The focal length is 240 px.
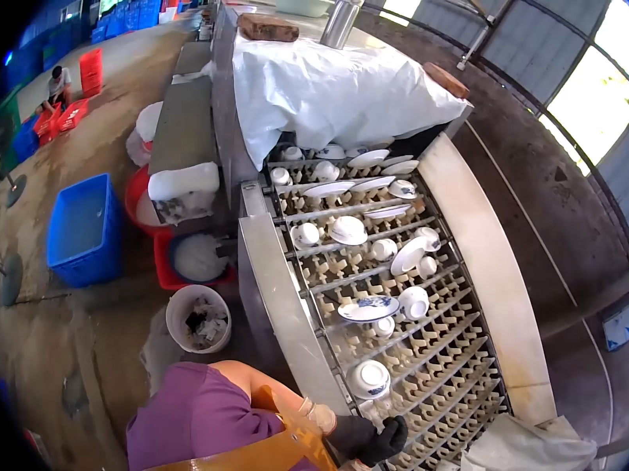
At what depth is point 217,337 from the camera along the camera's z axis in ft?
3.42

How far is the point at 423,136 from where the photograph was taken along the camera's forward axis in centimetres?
80.2

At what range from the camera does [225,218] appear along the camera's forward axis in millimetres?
1172

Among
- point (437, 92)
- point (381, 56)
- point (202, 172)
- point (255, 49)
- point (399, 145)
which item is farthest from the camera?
point (399, 145)

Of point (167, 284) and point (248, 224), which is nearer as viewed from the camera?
point (248, 224)

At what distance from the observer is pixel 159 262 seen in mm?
1086

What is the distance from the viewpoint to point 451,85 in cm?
58.7

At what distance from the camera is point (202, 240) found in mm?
1303

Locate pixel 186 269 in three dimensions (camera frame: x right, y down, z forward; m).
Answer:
(-0.691, 0.181, 1.158)

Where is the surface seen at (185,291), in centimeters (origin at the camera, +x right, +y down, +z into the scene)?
(-59.2, 25.4, 96.7)

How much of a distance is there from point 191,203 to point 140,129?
151.0 centimetres

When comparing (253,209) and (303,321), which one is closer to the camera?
(303,321)

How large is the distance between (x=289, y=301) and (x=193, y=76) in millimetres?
1518

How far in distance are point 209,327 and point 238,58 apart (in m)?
1.16

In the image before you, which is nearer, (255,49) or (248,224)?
(255,49)

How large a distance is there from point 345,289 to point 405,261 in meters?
0.20

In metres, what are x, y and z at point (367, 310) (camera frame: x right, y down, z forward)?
(0.131, 0.192, 0.583)

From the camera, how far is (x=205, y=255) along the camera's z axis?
1.26 metres

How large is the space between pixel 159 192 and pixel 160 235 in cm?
58.4

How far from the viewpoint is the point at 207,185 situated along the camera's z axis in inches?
29.97

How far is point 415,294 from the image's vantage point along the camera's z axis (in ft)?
2.03

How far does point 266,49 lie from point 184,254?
1146mm

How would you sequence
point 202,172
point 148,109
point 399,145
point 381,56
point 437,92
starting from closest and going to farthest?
point 381,56 → point 437,92 → point 202,172 → point 399,145 → point 148,109
